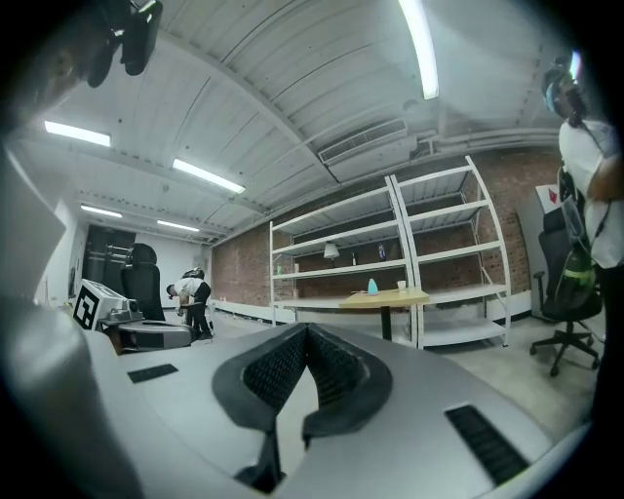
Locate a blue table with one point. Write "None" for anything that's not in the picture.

None

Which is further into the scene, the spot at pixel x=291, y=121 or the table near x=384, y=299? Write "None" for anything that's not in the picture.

The spot at pixel x=291, y=121.

